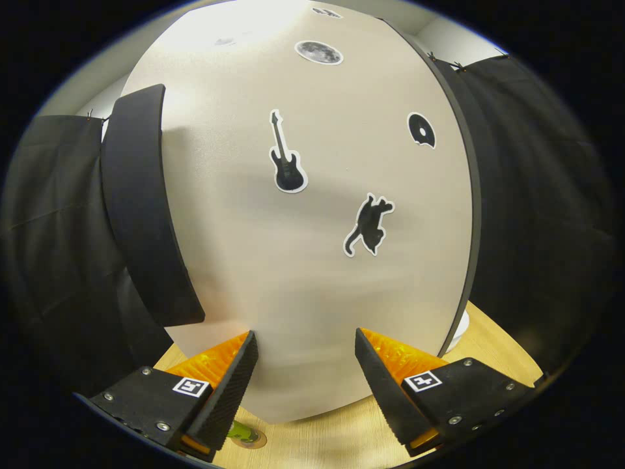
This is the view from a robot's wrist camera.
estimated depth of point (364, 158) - 13.1 cm
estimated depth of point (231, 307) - 12.9 cm
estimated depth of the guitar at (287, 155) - 11.6 cm
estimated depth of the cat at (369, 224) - 14.3 cm
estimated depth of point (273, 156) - 11.4 cm
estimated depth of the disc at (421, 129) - 14.1 cm
